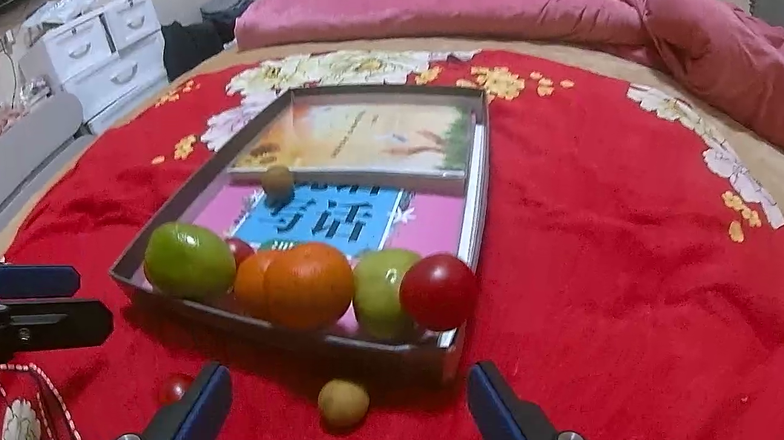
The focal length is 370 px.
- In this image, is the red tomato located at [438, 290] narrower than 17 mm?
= nope
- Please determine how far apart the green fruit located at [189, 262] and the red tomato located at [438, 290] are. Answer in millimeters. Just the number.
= 124
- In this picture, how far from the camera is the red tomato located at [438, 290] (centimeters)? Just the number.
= 13.8
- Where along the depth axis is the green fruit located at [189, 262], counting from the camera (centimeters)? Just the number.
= 18.0
